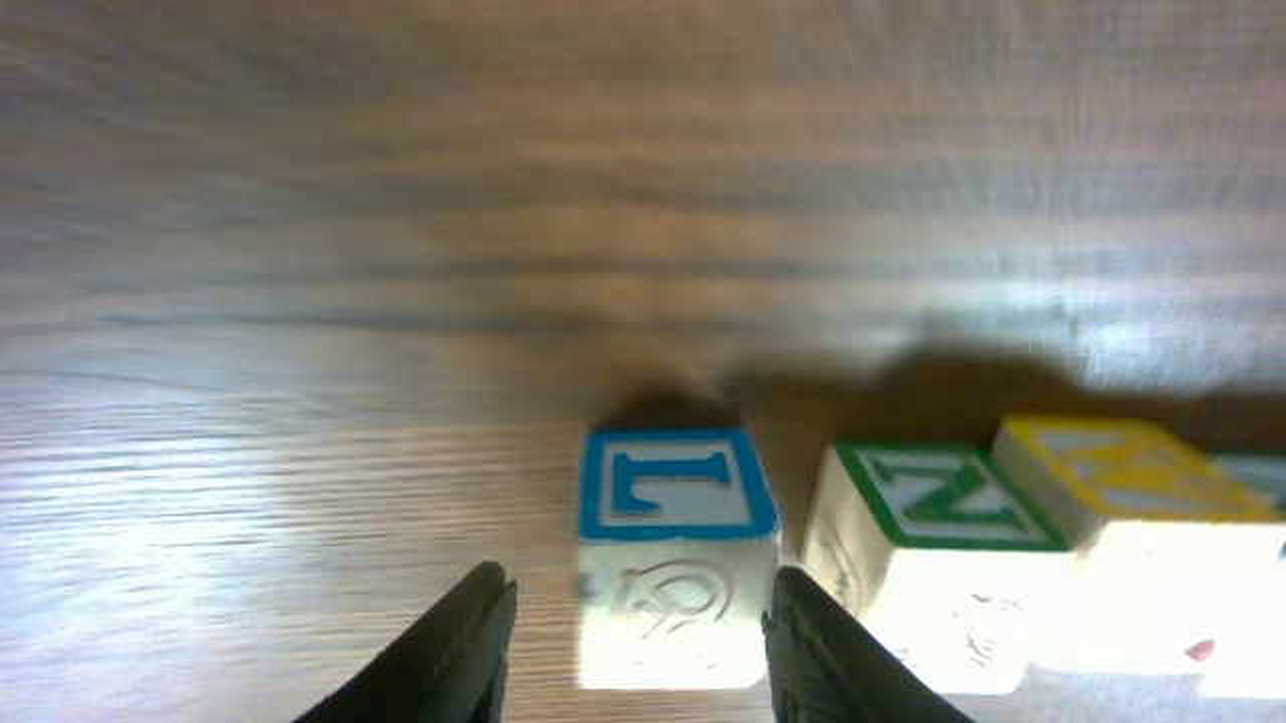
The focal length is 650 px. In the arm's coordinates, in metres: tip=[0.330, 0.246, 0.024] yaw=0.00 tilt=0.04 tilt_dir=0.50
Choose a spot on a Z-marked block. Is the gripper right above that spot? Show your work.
Z-marked block: at (680, 535)
Where the gripper would land: (635, 598)
Error right in the picture ~ 0.006 m
Error up in the picture ~ 0.011 m
Picture right, in the arm's axes = (cos(yaw), sin(yaw)) = (cos(0.00), sin(0.00)) = (1.000, 0.000)
Picture up, in the arm's axes = (-sin(yaw), cos(yaw)) = (0.000, 1.000)
Move = error right * picture right + error up * picture up = 0.006 * (1.000, 0.000) + 0.011 * (0.000, 1.000) = (0.006, 0.011) m
New position = tip + move = (0.330, 0.246) + (0.006, 0.011) = (0.336, 0.257) m
Distance to move = sqrt(0.006**2 + 0.011**2) = 0.013 m
Lined up (within 0.02 m)? 0.013 < 0.02, so yes
